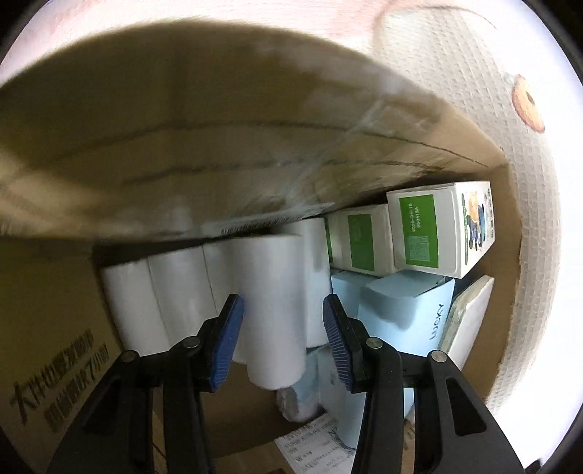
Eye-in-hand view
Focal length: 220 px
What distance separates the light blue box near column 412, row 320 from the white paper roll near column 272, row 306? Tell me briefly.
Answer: 7.7 cm
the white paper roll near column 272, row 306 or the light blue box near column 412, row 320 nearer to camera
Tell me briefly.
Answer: the light blue box
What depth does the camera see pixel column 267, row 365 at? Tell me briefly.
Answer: Somewhere near 12.5 cm.
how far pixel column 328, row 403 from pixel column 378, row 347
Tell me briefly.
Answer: Close to 13.9 cm.
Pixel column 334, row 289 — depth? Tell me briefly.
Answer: About 16.3 cm.
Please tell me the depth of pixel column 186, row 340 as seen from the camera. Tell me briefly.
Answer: 7.8 cm.
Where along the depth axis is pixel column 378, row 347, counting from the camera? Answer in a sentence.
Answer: Its depth is about 7.0 cm.
